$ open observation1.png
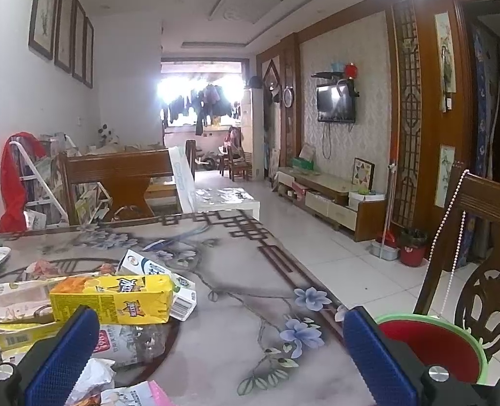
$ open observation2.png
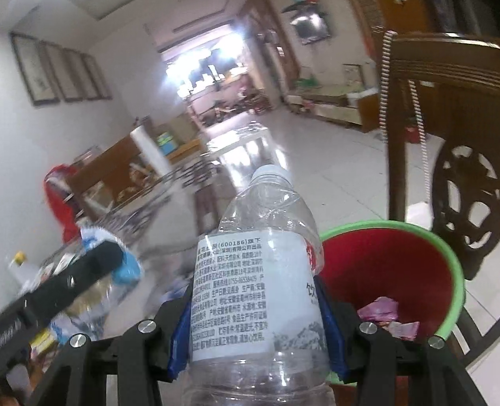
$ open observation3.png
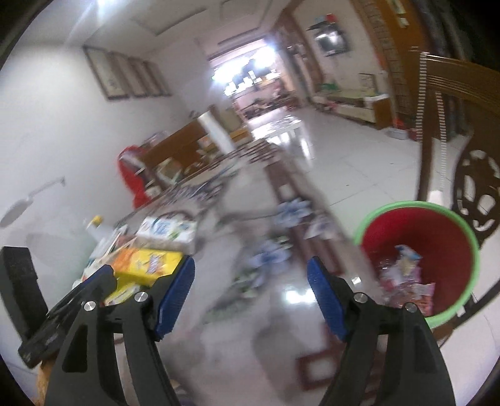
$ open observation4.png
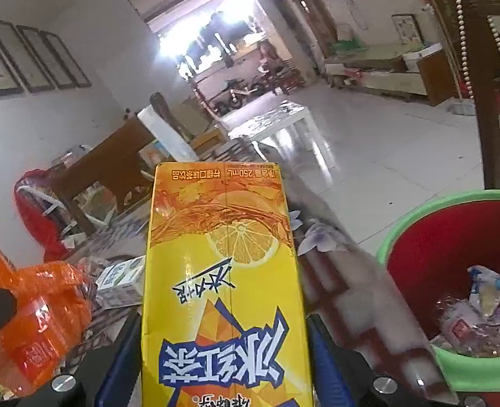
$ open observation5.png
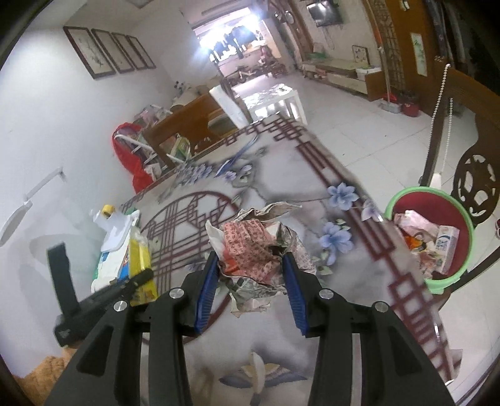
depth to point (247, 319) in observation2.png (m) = 0.08
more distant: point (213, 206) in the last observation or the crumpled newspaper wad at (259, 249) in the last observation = point (213, 206) in the last observation
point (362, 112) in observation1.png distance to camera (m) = 2.92
